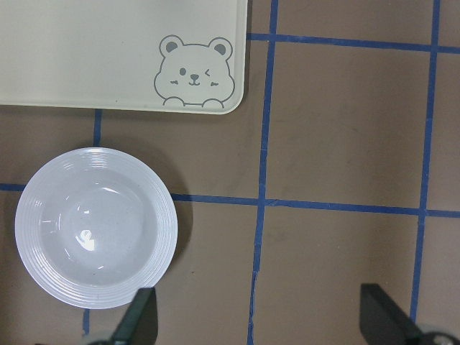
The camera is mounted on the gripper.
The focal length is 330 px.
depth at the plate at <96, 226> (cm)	48.2
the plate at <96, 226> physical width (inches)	8.7
